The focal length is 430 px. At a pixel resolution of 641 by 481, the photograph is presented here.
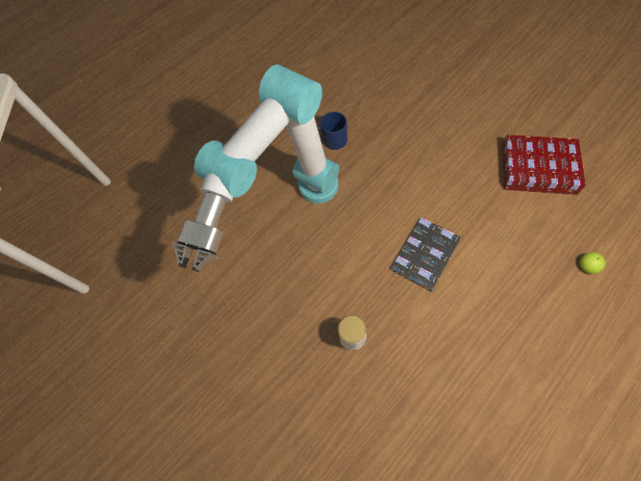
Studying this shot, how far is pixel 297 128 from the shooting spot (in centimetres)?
104.0

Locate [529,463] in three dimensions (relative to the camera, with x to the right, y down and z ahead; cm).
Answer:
(51.5, 54.8, 102.8)

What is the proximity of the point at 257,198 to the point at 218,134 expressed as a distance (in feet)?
1.020

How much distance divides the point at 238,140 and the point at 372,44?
3.096 feet

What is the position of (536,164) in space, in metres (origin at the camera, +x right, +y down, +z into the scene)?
(0.674, -0.237, 1.304)

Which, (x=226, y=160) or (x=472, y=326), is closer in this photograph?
(x=226, y=160)

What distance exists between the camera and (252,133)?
968 millimetres

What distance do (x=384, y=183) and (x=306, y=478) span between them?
2.877 feet

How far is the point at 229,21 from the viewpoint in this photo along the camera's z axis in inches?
69.55

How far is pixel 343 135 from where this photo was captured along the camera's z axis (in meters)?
1.409

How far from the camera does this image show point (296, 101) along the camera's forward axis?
924 mm

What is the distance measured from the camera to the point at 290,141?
4.891ft

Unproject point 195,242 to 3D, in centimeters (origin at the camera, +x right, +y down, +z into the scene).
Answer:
(-27.8, 0.5, 96.4)

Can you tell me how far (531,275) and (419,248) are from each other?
1.092 ft

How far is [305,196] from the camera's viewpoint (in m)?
1.361

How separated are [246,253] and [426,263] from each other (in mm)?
549

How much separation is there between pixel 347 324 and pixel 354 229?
342 mm

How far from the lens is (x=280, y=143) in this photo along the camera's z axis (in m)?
1.491

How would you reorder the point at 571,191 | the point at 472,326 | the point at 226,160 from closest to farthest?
the point at 226,160
the point at 472,326
the point at 571,191

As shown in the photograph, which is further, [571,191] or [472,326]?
[571,191]

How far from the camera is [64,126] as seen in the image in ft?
5.260

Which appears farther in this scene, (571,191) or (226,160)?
(571,191)

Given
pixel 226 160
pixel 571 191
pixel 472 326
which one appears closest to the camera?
pixel 226 160
